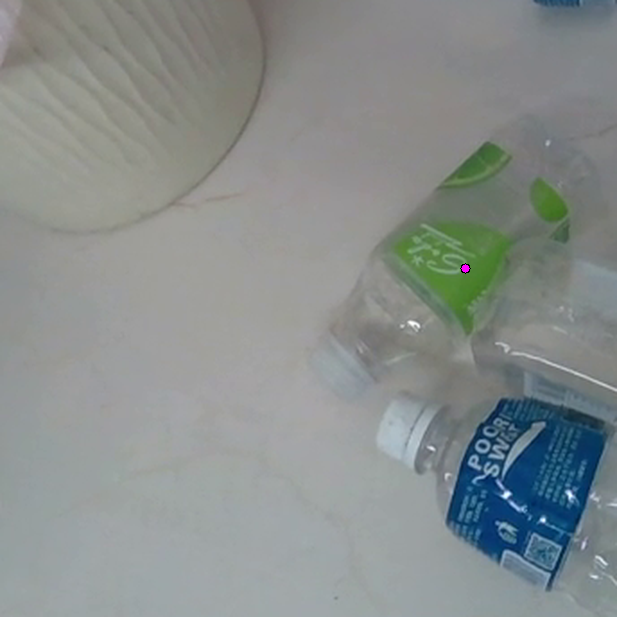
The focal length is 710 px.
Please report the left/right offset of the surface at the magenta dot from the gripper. 5.9 cm to the right
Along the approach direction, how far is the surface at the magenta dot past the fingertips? 20.8 cm
